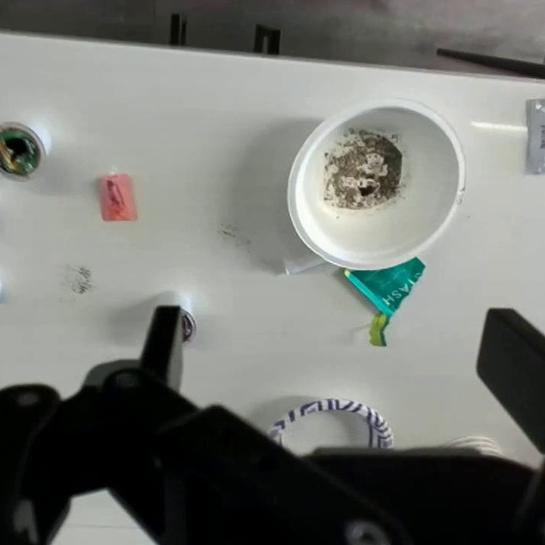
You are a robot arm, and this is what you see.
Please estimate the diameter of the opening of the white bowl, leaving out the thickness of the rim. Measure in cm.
14.0
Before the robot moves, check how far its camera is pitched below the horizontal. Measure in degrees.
64
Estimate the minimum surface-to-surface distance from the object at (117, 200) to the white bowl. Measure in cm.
14.6
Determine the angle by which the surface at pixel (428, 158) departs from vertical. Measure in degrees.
25
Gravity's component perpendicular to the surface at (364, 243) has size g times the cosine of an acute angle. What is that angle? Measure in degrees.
70
